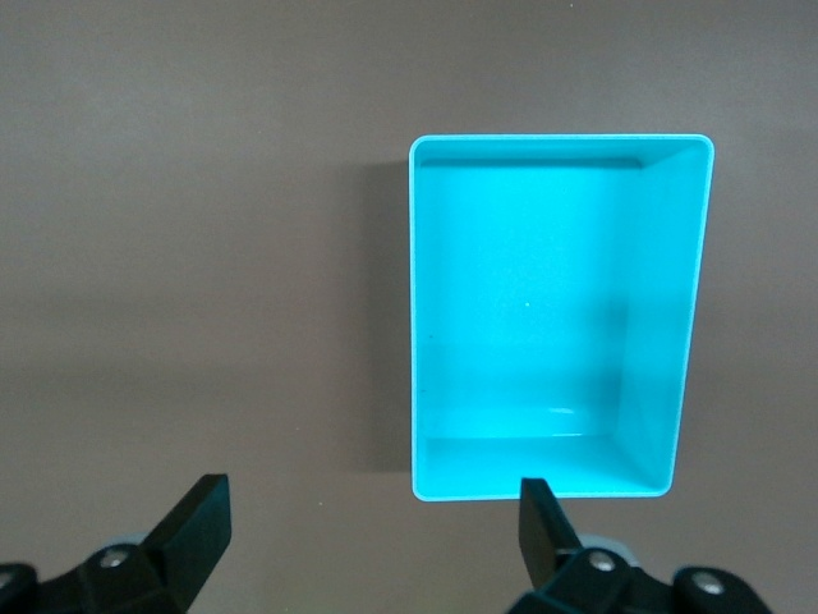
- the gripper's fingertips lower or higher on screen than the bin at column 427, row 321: lower
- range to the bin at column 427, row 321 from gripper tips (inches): 14
